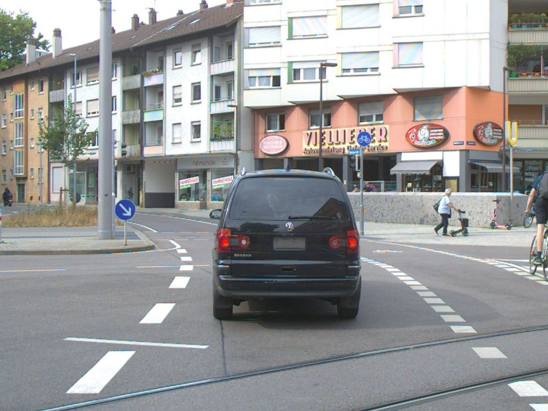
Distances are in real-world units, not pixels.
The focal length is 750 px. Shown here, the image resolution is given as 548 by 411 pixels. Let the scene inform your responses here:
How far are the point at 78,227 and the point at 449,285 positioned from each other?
2159 centimetres

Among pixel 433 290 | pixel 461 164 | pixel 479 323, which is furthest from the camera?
pixel 461 164

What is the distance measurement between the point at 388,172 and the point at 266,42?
1203cm

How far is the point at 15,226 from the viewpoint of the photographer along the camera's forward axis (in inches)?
1253

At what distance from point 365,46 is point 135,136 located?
27696 mm

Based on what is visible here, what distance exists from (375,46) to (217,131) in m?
15.5

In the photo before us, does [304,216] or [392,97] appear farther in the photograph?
[392,97]

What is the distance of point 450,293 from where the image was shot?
435 inches

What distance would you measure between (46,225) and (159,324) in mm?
24447

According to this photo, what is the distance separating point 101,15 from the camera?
2564 centimetres

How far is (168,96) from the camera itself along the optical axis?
6068cm

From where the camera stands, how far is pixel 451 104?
42.0 m

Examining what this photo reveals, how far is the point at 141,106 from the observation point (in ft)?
220

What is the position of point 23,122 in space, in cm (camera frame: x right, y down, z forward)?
(-2588, -823, 8001)

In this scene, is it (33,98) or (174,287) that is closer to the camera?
(174,287)

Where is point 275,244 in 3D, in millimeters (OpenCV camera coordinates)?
(19, 389, 7972)

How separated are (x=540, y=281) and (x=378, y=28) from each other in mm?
34438

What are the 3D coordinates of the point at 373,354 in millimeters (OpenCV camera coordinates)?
(956, 1363, 7245)

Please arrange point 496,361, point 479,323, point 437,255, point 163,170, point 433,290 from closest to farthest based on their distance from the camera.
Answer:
1. point 496,361
2. point 479,323
3. point 433,290
4. point 437,255
5. point 163,170

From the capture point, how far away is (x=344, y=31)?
1799 inches

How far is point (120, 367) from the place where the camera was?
6.57 metres

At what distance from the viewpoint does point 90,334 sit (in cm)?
816

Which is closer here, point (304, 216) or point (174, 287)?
point (304, 216)
